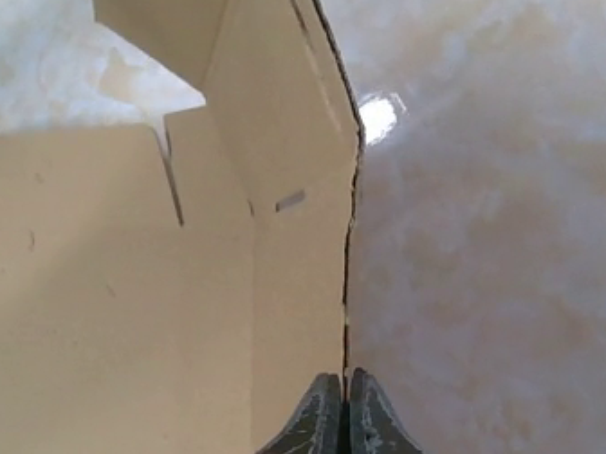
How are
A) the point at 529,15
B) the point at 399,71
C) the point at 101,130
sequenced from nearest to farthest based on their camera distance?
the point at 529,15 → the point at 399,71 → the point at 101,130

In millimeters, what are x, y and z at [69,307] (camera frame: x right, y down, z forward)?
(-146, 51, 456)

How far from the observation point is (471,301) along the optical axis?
0.346m

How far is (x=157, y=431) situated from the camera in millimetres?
421

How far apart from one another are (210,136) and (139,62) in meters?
0.074

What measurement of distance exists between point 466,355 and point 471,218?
69 millimetres

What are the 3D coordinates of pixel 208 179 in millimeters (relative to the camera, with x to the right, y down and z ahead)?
(-55, -27, 427)

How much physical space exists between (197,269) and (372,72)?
0.152 meters

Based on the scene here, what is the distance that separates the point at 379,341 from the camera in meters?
0.363

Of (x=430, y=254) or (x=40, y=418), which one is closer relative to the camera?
(x=430, y=254)

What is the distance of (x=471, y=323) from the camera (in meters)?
0.344

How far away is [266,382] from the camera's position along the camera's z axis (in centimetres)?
40.5

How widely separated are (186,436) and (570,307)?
0.232m

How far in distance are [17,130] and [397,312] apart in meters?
0.294

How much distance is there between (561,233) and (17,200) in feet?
1.137

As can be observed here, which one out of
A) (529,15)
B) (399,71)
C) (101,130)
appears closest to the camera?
(529,15)

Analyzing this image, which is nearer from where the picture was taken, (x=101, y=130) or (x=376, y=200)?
(x=376, y=200)

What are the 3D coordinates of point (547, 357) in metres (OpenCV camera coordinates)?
(0.117, 0.062, 0.325)

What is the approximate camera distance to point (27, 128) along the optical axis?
1.614 feet

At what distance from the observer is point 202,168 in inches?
16.87

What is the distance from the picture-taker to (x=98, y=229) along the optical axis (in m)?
0.453

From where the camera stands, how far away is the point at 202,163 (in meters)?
0.429

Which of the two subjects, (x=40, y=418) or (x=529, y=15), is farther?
(x=40, y=418)
